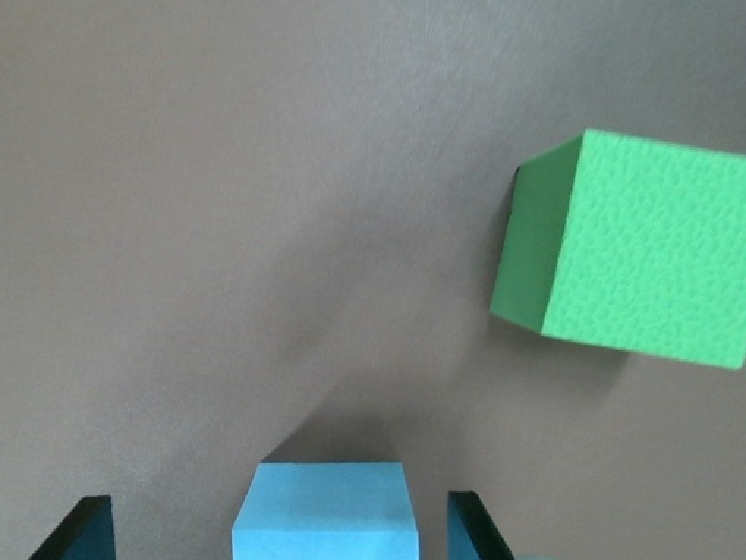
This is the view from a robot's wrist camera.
If the photo were rotated 90 degrees clockwise, would the loose light blue cube seen at column 321, row 553 appear below or above the green cube seen at column 638, row 245?
Answer:
above
If the loose light blue cube seen at column 321, row 553 is tapped gently on its right side as the camera sees it, so it shifts a bit, are the green cube seen at column 638, row 245 and the loose light blue cube seen at column 321, row 553 further apart or closer together afterwards?
Answer:
further apart
